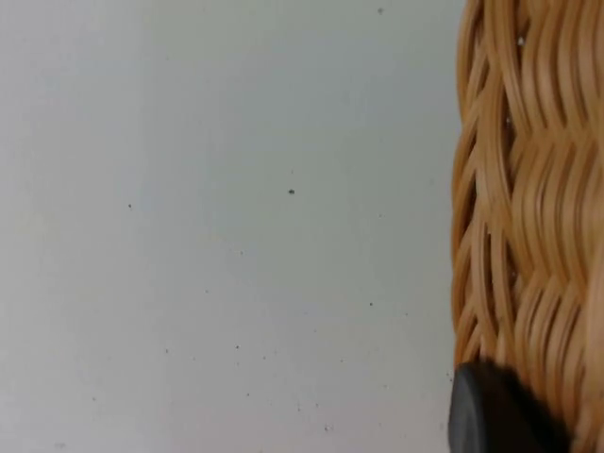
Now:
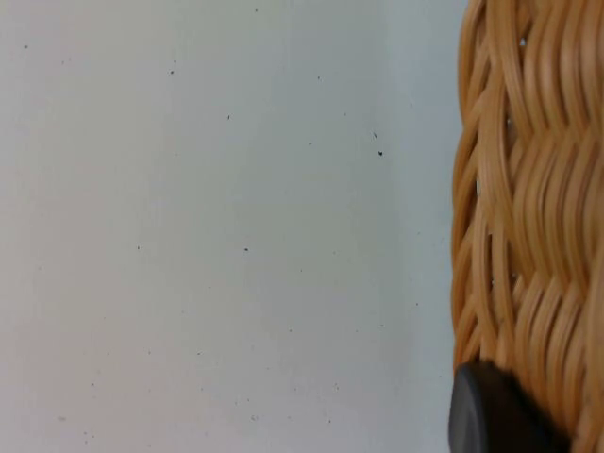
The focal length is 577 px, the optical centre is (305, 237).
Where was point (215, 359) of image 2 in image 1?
[260, 351]
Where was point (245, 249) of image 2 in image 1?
[289, 188]
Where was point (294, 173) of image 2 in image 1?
[356, 61]
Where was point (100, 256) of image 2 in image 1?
[73, 219]
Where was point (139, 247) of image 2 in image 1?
[128, 201]
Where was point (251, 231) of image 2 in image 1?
[295, 160]
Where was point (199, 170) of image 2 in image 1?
[205, 75]
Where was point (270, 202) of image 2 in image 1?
[320, 112]
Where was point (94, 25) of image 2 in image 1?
out of view
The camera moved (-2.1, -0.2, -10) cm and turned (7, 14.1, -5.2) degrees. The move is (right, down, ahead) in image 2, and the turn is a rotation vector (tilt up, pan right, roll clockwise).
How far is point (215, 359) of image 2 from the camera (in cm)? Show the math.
In image 1: (260, 351)
Lens distortion: small
With the camera's turn undone = (260, 351) rotated by (-7, -14.1, 5.2) degrees = (92, 423)
Shift in x = 92 − 215 = -123 px
Pixels from centre = 92 − 305 = -213 px
Depth = (focal length × move right − pixels from centre × move ahead) / shift = (577 × (-2.1) − (-213) × (-10)) / (-123) = (-1211.7 − 2130) / (-123) = -3341.7 / (-123) = 27.2 cm
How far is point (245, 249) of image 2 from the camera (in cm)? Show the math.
In image 1: (289, 188)
Lens distortion: small
With the camera's turn undone = (289, 188) rotated by (-7, -14.1, 5.2) degrees = (145, 250)
Shift in x = 145 − 245 = -100 px
Pixels from centre = 145 − 305 = -160 px
Depth = (focal length × move right − pixels from centre × move ahead) / shift = (577 × (-2.1) − (-160) × (-10)) / (-100) = (-1211.7 − 1600) / (-100) = -2811.7 / (-100) = 28.1 cm
